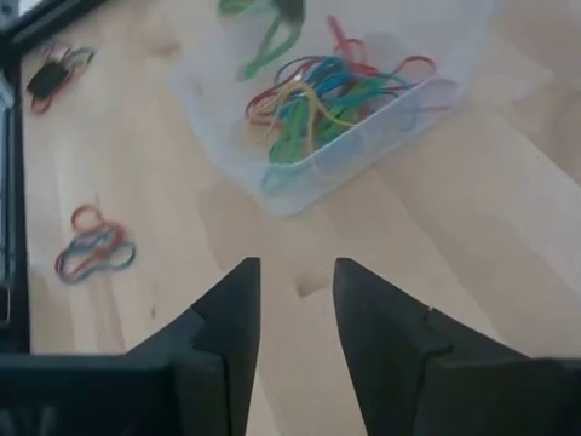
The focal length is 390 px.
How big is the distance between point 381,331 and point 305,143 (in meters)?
0.251

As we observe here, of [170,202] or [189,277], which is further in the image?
[170,202]

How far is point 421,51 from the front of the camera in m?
0.341

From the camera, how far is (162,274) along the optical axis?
1.032 feet

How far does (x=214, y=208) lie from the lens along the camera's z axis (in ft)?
1.078

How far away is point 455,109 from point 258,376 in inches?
9.46

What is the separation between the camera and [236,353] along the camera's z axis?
6.7 cm

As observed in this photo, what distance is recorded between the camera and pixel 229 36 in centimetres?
43.5

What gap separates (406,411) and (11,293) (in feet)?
1.266

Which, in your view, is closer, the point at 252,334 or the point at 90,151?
the point at 252,334

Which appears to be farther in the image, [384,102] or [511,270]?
[384,102]

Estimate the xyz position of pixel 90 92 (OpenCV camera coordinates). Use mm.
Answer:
(-250, -156, 470)

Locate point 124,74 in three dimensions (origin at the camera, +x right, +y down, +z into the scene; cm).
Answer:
(-20.4, -17.6, 46.6)

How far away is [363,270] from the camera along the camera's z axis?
9.7 centimetres

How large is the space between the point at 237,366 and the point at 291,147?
0.266 m

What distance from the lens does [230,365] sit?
6.3 centimetres

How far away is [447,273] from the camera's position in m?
0.252
